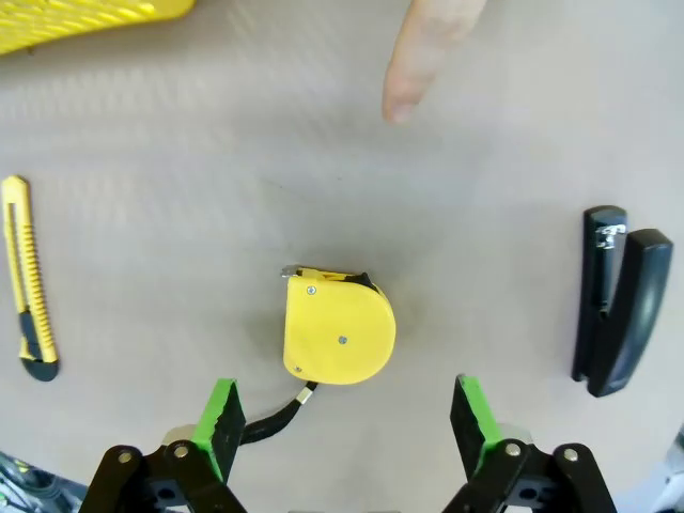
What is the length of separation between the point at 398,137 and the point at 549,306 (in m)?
0.139

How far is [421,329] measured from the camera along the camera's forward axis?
0.218 meters

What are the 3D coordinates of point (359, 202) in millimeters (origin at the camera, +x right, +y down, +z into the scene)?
(9, -32, 197)

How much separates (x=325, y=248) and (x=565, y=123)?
15.7cm

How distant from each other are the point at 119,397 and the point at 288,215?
0.173m

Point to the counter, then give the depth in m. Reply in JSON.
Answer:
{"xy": [161, 160], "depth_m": 0.185}

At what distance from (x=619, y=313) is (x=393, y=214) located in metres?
0.142

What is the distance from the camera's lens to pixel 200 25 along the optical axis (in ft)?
0.545

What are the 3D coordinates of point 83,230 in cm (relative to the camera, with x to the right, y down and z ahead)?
(-15.2, -2.1, 19.3)

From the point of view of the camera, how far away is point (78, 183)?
185 millimetres

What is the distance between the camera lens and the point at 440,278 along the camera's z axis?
21.0 cm

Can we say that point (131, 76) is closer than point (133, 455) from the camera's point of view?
No

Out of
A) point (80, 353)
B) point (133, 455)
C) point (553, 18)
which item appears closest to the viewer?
point (133, 455)

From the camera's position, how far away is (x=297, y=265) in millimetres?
204

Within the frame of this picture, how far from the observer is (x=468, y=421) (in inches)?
4.29

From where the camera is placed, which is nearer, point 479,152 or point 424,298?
point 479,152

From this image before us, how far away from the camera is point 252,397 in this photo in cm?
22.7

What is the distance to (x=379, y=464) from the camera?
9.72 inches
